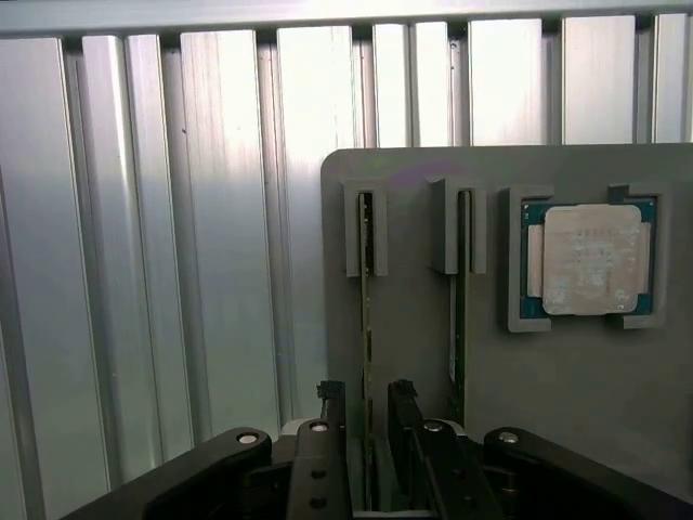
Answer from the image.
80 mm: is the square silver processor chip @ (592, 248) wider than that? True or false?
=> false
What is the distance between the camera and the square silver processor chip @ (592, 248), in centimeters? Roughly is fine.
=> 17 cm
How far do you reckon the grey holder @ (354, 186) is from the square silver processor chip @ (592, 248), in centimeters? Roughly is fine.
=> 10 cm
